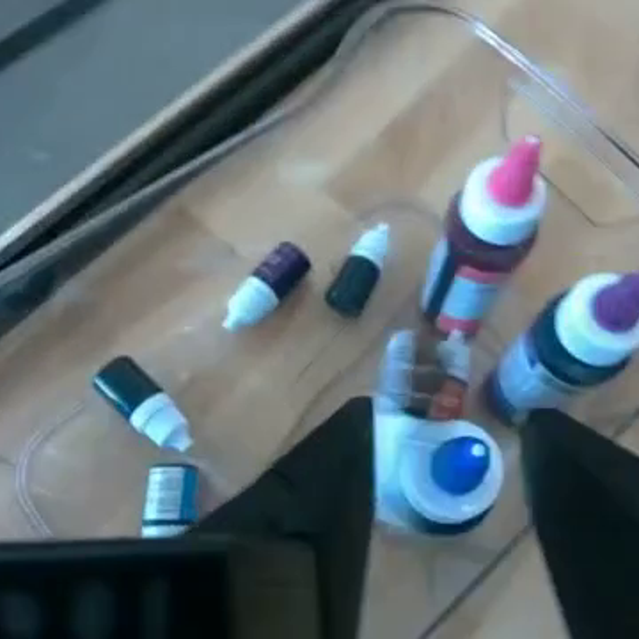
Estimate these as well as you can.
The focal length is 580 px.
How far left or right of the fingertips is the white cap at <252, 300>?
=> 79 mm left
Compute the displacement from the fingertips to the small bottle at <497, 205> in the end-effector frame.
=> 20 mm right, 29 mm up and 91 mm forward
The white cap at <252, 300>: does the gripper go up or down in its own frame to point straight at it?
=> down
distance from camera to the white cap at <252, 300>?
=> 261 mm
